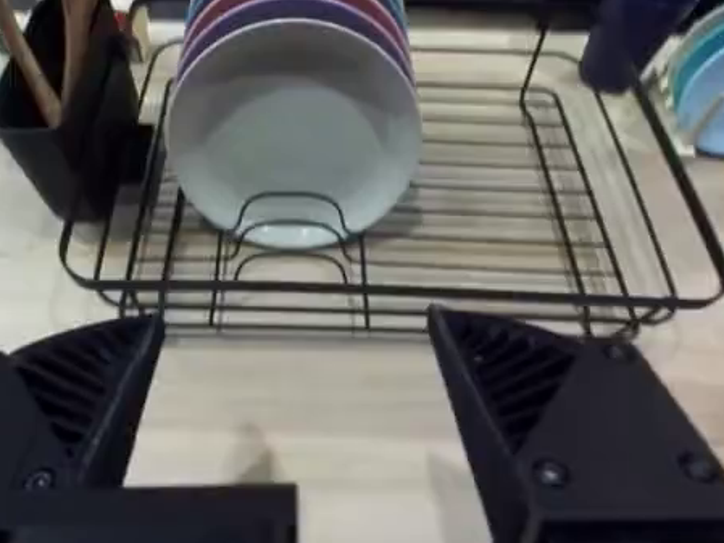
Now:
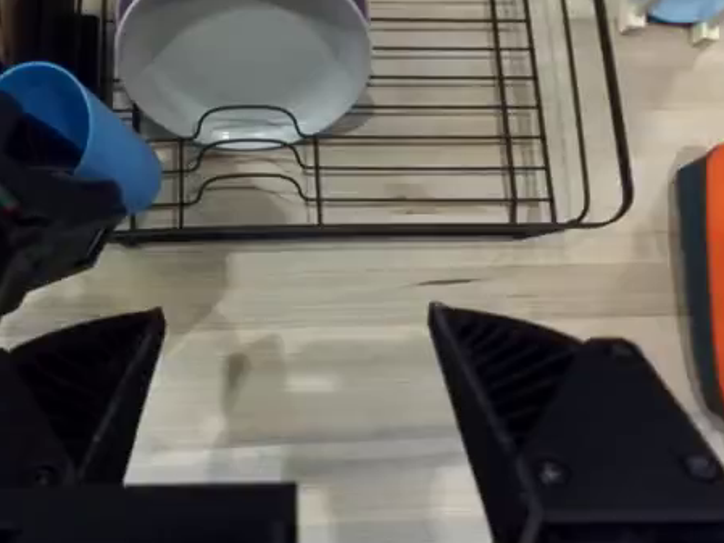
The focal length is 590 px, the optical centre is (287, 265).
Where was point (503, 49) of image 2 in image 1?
[551, 169]
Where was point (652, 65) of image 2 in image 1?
[711, 192]
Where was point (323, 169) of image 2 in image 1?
[369, 263]
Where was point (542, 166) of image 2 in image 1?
[611, 272]
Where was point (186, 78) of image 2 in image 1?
[233, 163]
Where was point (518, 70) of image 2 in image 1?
[570, 186]
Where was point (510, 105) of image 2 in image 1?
[566, 216]
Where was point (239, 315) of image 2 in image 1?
[270, 416]
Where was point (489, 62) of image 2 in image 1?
[538, 179]
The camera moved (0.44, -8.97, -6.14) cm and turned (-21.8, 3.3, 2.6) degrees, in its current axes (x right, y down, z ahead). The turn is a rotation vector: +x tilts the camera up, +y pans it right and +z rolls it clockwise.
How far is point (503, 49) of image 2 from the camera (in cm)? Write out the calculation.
Same point in image 1: (551, 169)
Lens distortion: small
Corrected for the turn = (551, 169) rotated by (21.8, -3.3, -2.6) degrees = (537, -97)
Shift in y = -97 − 49 = -146 px
Pixels from centre = -97 − 265 = -362 px
Depth = (focal length × move down − pixels from centre × move ahead) ÷ shift = (590 × (-8.97) − (-362) × (-6.14)) ÷ (-146) = (-5292.3 − 2222.68) ÷ (-146) = -7514.98 ÷ (-146) = 51.5 cm
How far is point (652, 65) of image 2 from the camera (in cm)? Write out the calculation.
Same point in image 1: (711, 192)
Lens distortion: small
Corrected for the turn = (711, 192) rotated by (21.8, -3.3, -2.6) degrees = (705, -73)
Shift in y = -73 − 65 = -138 px
Pixels from centre = -73 − 265 = -338 px
Depth = (focal length × move down − pixels from centre × move ahead) ÷ shift = (590 × (-8.97) − (-338) × (-6.14)) ÷ (-138) = (-5292.3 − 2075.32) ÷ (-138) = -7367.62 ÷ (-138) = 53.4 cm
